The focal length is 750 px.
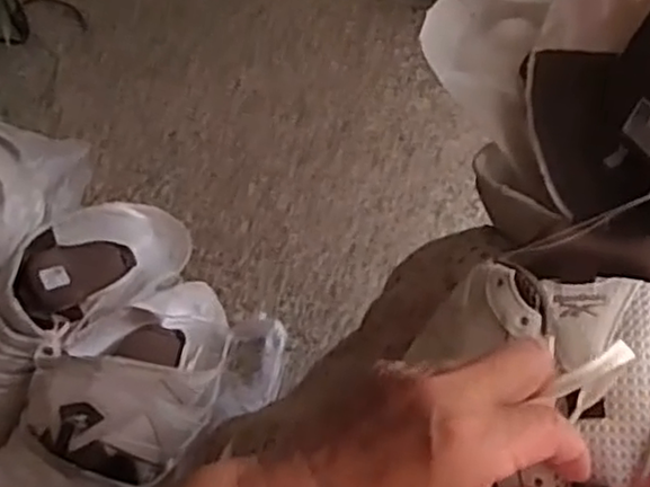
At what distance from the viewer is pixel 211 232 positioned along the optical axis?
3.219ft

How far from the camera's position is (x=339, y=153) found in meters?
1.03

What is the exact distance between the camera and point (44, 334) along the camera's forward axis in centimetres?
78.4

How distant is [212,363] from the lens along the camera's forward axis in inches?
32.91

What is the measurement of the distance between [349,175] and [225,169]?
170mm

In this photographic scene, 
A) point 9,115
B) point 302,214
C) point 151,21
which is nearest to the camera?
point 302,214

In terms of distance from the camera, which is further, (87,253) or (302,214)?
(302,214)

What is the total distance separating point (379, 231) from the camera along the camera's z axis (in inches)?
37.93

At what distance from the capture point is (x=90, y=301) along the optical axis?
83.6 cm

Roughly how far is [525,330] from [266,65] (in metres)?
0.87

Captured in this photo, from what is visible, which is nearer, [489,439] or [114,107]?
[489,439]

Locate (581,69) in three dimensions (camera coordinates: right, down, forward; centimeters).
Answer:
(14.8, -10.0, 41.7)

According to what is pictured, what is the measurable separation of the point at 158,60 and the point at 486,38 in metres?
0.77

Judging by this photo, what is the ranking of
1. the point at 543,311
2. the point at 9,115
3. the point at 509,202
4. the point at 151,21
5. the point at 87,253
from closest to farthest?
1. the point at 543,311
2. the point at 509,202
3. the point at 87,253
4. the point at 9,115
5. the point at 151,21

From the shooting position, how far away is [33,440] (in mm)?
719

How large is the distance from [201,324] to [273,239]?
16.3 cm

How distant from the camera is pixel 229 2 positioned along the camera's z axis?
1215mm

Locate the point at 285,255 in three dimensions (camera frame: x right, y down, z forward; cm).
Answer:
(-4.9, 1.4, 95.6)

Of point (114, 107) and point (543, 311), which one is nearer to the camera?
point (543, 311)

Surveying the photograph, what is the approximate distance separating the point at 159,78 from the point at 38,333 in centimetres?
47.9

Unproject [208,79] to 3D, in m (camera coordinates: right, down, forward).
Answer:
(-0.171, -0.244, 1.117)

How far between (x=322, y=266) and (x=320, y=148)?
0.613 feet

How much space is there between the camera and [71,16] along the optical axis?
3.960ft
